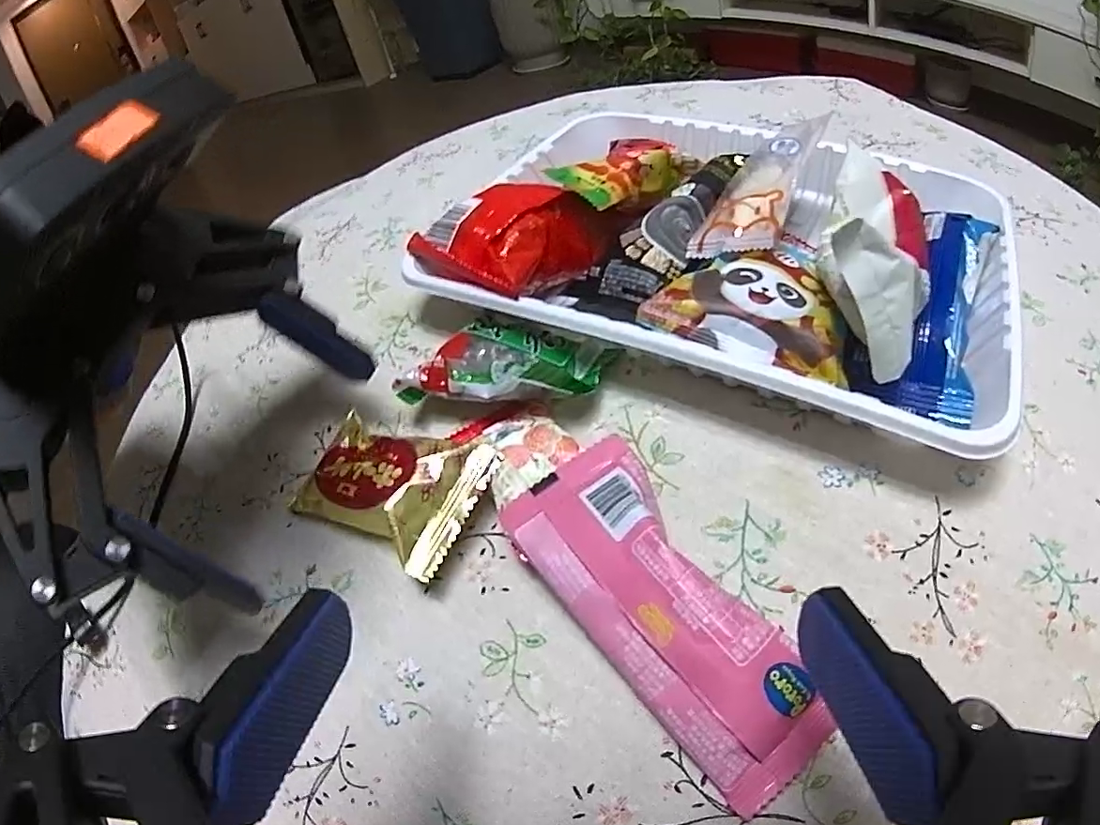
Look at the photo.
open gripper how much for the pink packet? 3.6 cm.
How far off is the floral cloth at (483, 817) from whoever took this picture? 13.7 cm.
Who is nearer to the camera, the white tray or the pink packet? The pink packet.
